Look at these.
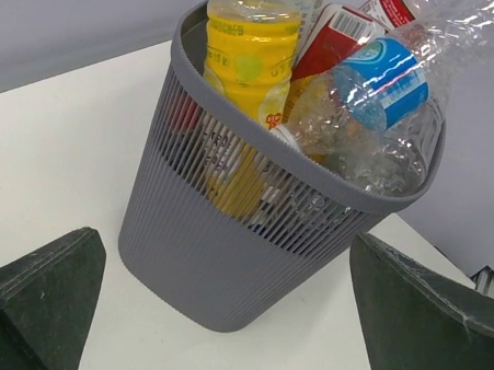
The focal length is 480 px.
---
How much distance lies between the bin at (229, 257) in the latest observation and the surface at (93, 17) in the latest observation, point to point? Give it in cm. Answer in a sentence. In the real scene, the bin at (229, 257) in the latest observation and the surface at (93, 17) in the latest observation are separated by 49.4 centimeters, point to point.
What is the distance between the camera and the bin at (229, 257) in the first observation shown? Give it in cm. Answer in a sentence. The bin at (229, 257) in the first observation shown sits 44.1 centimeters from the camera.
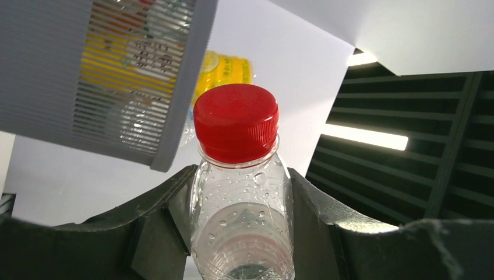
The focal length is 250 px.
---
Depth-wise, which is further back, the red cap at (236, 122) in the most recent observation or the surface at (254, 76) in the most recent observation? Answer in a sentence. Comparing the red cap at (236, 122) in the most recent observation with the surface at (254, 76) in the most recent observation, the object at greater depth is the surface at (254, 76) in the most recent observation.
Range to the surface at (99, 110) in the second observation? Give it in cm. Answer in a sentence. From where the picture was taken, the surface at (99, 110) in the second observation is about 24.3 centimeters away.
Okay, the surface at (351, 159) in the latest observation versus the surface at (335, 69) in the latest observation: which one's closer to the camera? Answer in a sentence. In the depth comparison of the surface at (351, 159) in the latest observation and the surface at (335, 69) in the latest observation, the closer one is the surface at (335, 69) in the latest observation.
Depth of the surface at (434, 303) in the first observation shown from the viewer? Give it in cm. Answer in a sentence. From the look of it, the surface at (434, 303) in the first observation shown is 8.7 centimeters from the camera.
